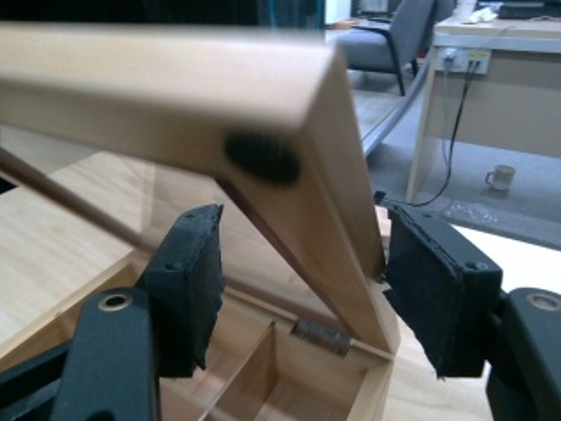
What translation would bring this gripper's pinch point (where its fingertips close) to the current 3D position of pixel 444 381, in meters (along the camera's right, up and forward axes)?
(0.122, -0.128, 0.187)

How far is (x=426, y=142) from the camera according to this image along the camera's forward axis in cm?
182.6

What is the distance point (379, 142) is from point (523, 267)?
2102 mm

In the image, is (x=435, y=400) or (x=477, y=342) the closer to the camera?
(x=477, y=342)

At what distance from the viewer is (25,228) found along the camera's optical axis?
1.659ft

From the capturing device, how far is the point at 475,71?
60.76 inches

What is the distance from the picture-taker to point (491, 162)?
2.242 m

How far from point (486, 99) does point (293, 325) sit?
166.5cm

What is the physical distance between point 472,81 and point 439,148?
469mm

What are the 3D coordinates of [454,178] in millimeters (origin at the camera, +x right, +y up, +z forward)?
(960, 179, 2108)

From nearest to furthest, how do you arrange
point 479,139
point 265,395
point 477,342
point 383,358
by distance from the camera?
point 477,342, point 383,358, point 265,395, point 479,139

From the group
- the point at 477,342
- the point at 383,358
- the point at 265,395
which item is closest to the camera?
the point at 477,342

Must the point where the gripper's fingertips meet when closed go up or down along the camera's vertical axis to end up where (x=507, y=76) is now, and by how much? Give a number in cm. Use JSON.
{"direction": "up", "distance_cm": 53.8}

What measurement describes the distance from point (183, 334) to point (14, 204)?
0.626 meters

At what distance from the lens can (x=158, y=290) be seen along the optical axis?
0.068 metres

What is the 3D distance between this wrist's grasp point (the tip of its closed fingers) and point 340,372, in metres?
0.178

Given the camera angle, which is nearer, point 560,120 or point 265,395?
point 265,395

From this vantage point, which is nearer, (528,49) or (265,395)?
(265,395)

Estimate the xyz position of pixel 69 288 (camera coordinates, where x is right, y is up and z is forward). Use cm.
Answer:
(-22.7, -8.4, 40.3)

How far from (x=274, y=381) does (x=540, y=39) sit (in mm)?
1638

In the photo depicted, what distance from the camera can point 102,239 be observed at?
1.565 feet

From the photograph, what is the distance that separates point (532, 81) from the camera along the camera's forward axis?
1.482 meters

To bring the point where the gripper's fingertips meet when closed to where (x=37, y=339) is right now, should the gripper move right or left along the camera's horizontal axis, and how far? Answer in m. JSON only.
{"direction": "left", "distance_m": 0.172}

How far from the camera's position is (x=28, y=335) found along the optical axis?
249mm

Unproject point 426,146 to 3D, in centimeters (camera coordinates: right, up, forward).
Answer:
(70.7, 30.9, 184.9)

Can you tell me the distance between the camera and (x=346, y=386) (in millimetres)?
259

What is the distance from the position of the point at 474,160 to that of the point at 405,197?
2.209 ft
